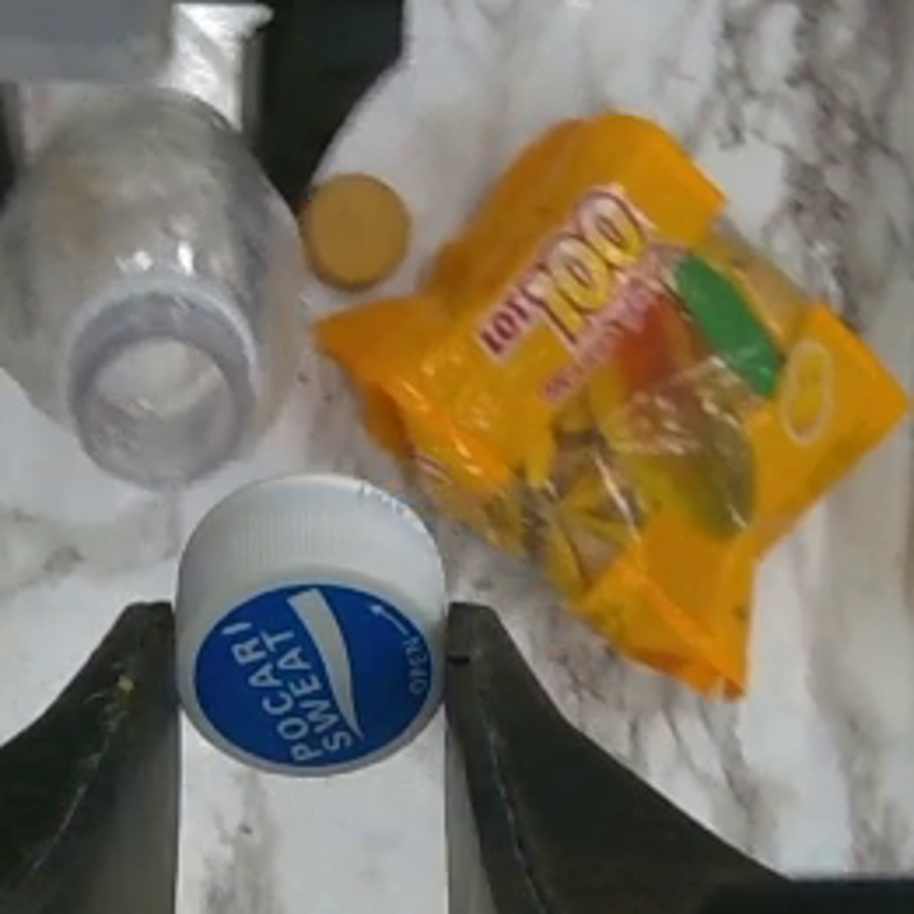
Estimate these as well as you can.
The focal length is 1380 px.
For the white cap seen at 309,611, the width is 1 inch.
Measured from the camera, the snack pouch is 18 inches away.
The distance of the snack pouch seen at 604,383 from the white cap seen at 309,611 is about 13 inches.
